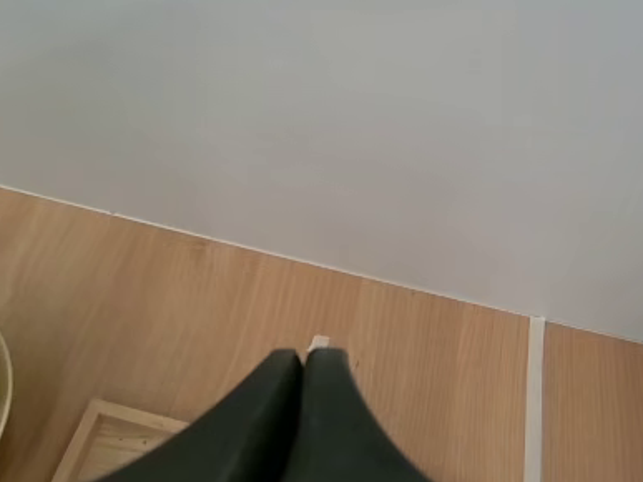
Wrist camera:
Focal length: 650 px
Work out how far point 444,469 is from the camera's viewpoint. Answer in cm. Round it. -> Estimated at 44 cm.
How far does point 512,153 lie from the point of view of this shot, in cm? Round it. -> The camera is 36 cm from point 512,153.
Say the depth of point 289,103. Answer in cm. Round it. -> Its depth is about 38 cm.
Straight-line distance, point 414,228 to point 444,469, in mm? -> Somewhere around 165 mm.
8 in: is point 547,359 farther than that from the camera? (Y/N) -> Y
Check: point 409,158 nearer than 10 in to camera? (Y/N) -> N
